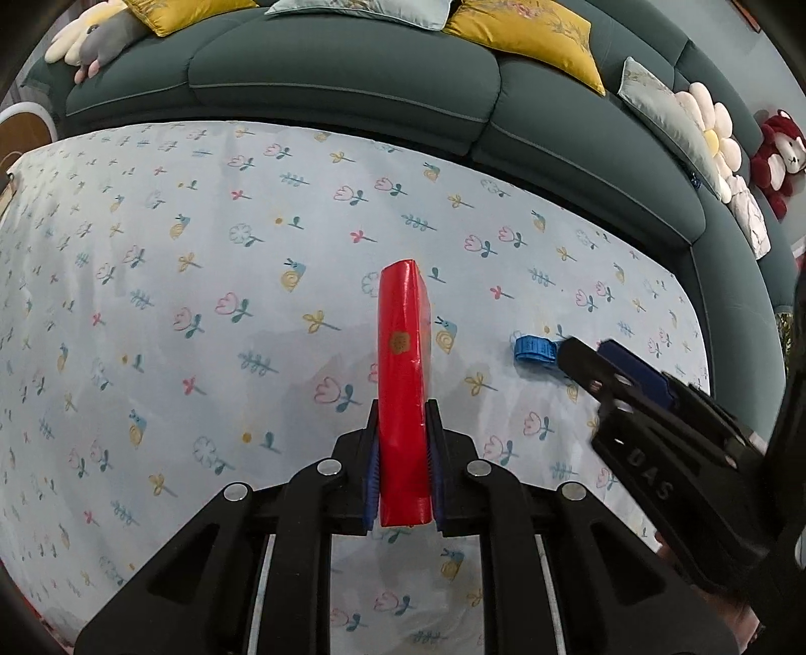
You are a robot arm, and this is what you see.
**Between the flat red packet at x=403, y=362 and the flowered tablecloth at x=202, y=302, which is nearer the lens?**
the flat red packet

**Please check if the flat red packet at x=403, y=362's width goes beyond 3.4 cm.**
no

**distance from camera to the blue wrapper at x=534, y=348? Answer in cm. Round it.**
17 cm

